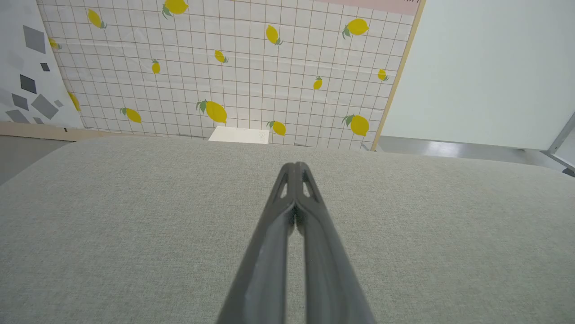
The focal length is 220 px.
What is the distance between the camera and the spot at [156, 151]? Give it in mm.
371 mm

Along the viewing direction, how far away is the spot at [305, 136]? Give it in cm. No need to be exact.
96 cm

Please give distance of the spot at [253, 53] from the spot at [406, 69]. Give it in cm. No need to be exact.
68 cm

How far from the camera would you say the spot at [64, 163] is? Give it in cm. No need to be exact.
33 cm

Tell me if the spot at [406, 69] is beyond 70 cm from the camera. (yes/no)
yes

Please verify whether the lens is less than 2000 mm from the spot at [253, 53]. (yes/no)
yes

